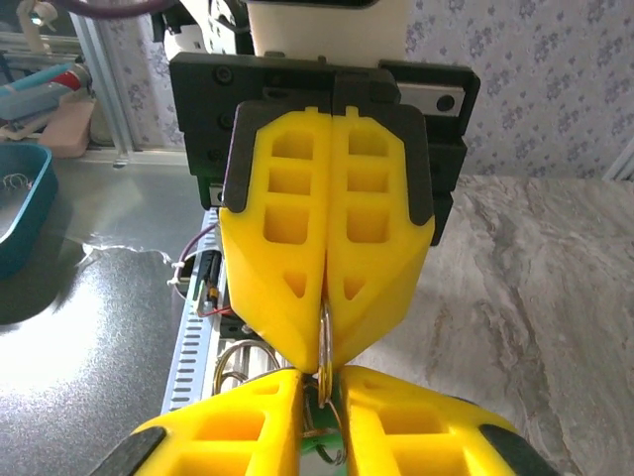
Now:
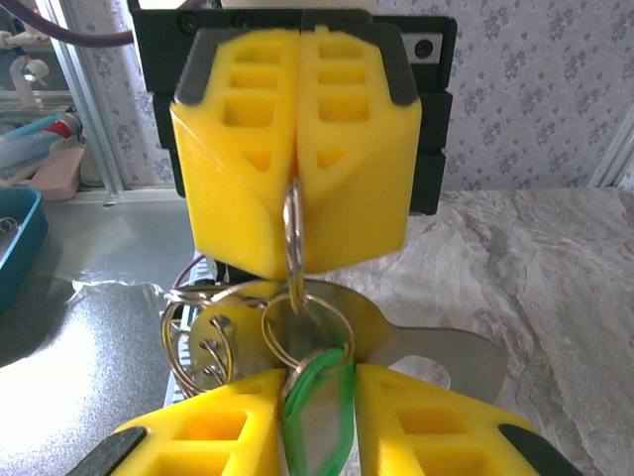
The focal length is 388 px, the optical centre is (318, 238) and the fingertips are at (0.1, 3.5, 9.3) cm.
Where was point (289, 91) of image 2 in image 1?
[321, 200]
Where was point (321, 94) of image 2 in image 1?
[349, 205]
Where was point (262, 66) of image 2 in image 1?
[296, 163]
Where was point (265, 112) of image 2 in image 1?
[298, 216]
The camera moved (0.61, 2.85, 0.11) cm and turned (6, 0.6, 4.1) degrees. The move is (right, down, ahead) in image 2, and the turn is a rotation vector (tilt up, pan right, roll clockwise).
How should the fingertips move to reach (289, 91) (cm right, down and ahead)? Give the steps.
Match in image 1: (321, 200)
Lens distortion: small
With the camera's turn undone = (321, 200) rotated by (-6, -0.6, -4.1) degrees = (316, 241)
Disparity in y = 241 - 91 = 150 px
Pixels from centre = 241 - 238 = 3 px
Depth = (focal length × move down - pixels from centre × move ahead) / disparity = (388 × 2.85 - 3 × 0.11) / 150 = (1105.8 - 0.33) / 150 = 1105.47 / 150 = 7.4 cm
Right of the camera = (x - centre x) × depth / focal length = (289 - 318) × 7.4 / 388 = -0.6 cm
Down from the camera = (y - centre y) × depth / focal length = (91 - 238) × 7.4 / 388 = -2.8 cm
From the fingertips = (right, down, depth) - fingertips = (-0.6, -2.8, 7.4) - (0.1, 3.5, 9.3) = (-0.7, -6.3, -1.9) cm
Is that point where the fingertips would close? no
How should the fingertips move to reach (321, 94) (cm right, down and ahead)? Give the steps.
Match in image 1: (349, 205)
Lens distortion: small
With the camera's turn undone = (349, 205) rotated by (-6, -0.6, -4.1) degrees = (344, 244)
Disparity in y = 244 - 94 = 150 px
Pixels from centre = 244 - 238 = 6 px
Depth = (focal length × move down - pixels from centre × move ahead) / disparity = (388 × 2.85 - 6 × 0.11) / 150 = (1105.8 - 0.66) / 150 = 1105.14 / 150 = 7.4 cm
Right of the camera = (x - centre x) × depth / focal length = (321 - 318) × 7.4 / 388 = 0.1 cm
Down from the camera = (y - centre y) × depth / focal length = (94 - 238) × 7.4 / 388 = -2.7 cm
From the fingertips = (right, down, depth) - fingertips = (0.1, -2.7, 7.4) - (0.1, 3.5, 9.3) = (0.0, -6.2, -1.9) cm
Is that point where the fingertips would close? no
